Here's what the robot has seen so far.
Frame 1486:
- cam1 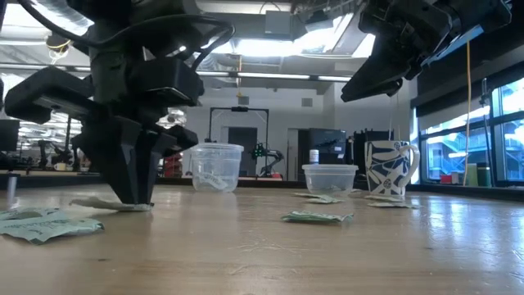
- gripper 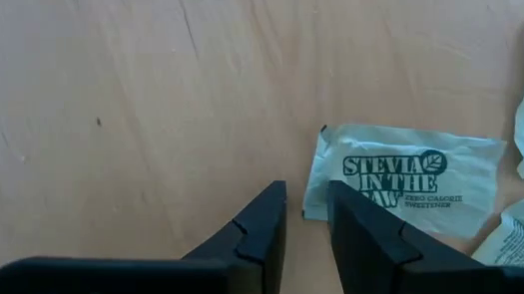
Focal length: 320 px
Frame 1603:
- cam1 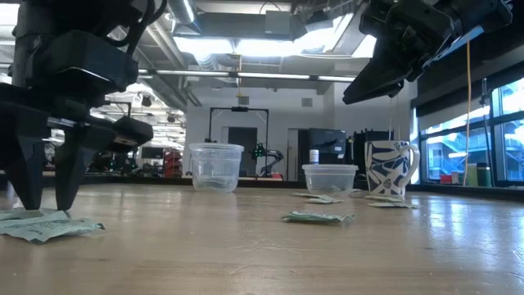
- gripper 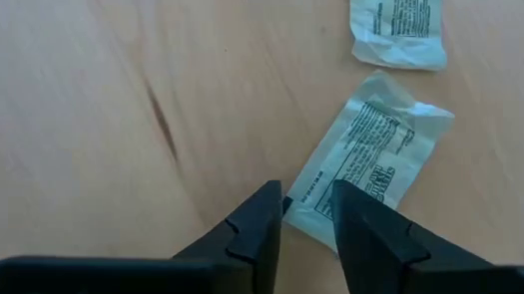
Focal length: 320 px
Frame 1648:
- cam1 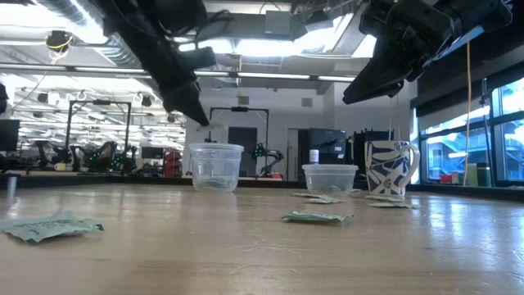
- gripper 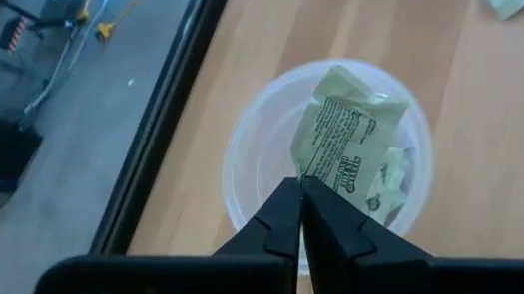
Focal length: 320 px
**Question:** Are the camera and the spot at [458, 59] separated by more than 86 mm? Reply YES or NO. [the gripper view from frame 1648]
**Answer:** YES

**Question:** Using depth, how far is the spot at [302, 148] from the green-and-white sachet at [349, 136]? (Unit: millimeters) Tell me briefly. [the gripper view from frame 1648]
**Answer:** It comes to 18 mm.

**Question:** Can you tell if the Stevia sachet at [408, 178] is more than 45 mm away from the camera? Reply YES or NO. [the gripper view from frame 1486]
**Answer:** YES

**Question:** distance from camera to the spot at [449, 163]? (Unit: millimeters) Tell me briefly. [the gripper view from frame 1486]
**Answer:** 112 mm from the camera.

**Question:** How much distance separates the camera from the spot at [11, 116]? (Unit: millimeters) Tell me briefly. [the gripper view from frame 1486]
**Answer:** 101 mm or so.

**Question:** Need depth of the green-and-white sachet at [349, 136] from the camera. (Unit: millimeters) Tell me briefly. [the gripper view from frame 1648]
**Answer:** I'd say 116 mm.

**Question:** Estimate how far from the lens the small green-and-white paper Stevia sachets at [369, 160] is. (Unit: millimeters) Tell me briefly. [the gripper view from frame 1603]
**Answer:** The small green-and-white paper Stevia sachets at [369, 160] sits about 107 mm away.

